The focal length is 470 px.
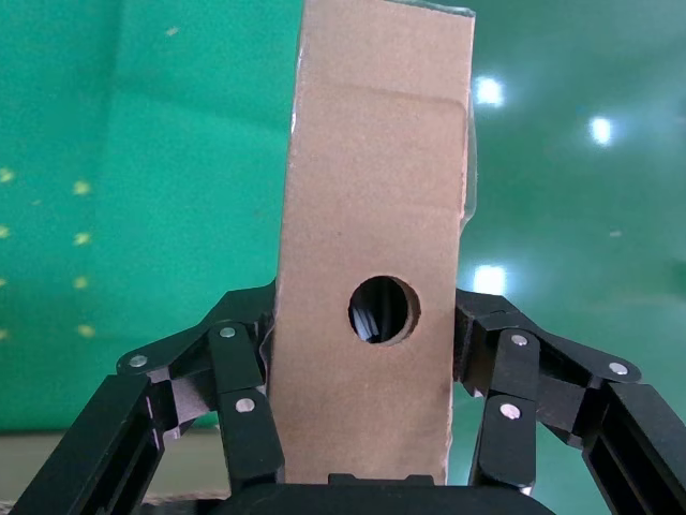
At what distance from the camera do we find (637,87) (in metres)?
0.915

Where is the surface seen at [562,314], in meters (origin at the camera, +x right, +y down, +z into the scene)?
(0.352, 0.093, 0.759)

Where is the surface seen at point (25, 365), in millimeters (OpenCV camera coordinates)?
(-324, 110, 461)

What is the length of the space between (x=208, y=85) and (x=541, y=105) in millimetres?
561

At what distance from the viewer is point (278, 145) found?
0.609 meters

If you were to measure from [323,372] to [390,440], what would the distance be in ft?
0.086

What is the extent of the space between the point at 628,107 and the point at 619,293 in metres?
0.361

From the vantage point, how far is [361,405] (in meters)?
0.127

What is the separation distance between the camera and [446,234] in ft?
0.439

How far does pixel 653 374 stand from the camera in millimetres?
824

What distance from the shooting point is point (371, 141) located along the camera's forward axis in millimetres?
132

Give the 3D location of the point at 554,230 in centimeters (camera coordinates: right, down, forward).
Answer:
(34.8, -4.5, 77.8)

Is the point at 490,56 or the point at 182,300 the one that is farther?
the point at 490,56

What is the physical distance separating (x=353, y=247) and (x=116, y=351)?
0.456 metres

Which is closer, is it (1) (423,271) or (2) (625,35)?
(1) (423,271)

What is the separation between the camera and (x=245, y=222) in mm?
578

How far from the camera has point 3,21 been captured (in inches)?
19.43

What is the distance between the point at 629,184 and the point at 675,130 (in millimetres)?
196

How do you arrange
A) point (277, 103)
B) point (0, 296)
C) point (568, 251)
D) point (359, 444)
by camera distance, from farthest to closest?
point (568, 251), point (277, 103), point (0, 296), point (359, 444)

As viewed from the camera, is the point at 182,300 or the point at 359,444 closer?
the point at 359,444

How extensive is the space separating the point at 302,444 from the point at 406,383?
0.033 metres

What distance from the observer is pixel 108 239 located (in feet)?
1.667

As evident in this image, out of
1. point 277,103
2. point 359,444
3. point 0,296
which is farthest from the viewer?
point 277,103
